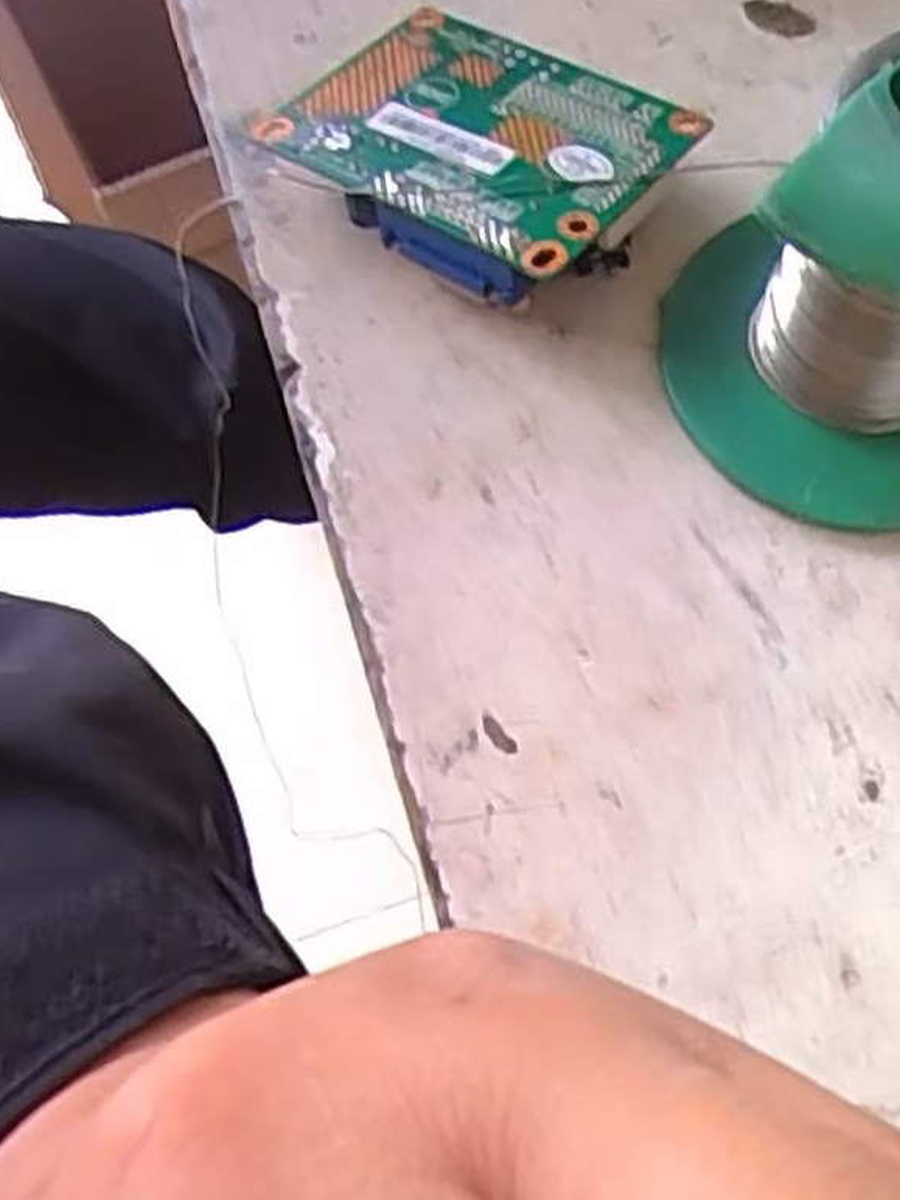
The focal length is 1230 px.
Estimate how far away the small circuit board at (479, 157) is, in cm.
22.9
